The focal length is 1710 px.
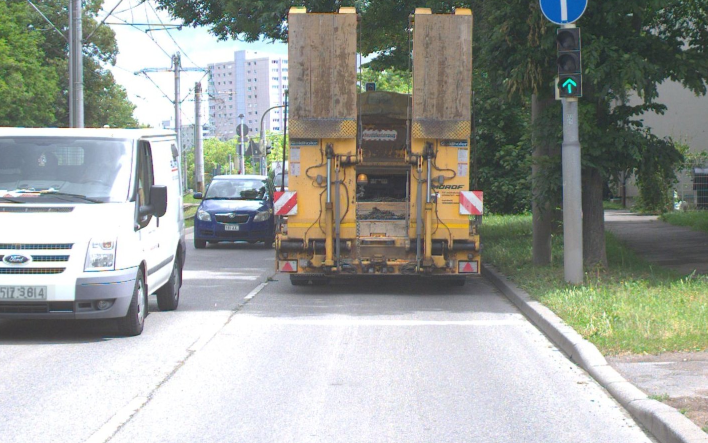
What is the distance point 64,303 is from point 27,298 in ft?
1.09

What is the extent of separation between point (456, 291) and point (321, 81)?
3.40 m

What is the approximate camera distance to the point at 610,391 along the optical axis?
472 inches

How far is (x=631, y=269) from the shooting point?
74.0 feet

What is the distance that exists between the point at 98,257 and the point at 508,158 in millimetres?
35269

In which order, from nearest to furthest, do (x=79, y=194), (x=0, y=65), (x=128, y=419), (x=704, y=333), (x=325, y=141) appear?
(x=128, y=419) → (x=704, y=333) → (x=79, y=194) → (x=325, y=141) → (x=0, y=65)

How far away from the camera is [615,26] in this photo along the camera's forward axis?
21452 millimetres

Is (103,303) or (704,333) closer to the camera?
(704,333)

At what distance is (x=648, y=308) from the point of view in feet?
54.1

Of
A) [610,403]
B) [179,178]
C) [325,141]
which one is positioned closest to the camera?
[610,403]

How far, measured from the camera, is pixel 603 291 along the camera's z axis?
18.4 meters

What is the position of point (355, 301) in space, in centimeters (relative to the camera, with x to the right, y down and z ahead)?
(2, 93, 1997)

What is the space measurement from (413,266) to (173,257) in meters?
4.31

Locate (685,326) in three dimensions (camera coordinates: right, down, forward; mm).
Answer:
(2980, 940, 15321)

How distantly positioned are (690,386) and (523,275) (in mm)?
11072

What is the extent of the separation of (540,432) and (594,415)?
76 cm

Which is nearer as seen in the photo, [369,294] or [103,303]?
[103,303]

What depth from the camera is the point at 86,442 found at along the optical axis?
9813 mm

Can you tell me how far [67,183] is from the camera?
17378 mm

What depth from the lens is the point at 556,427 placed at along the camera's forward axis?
10.4 metres

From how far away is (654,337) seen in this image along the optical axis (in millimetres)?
14537

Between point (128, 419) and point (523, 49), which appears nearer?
point (128, 419)

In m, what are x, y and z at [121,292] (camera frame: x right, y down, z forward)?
(-2.10, 0.63, 15.54)
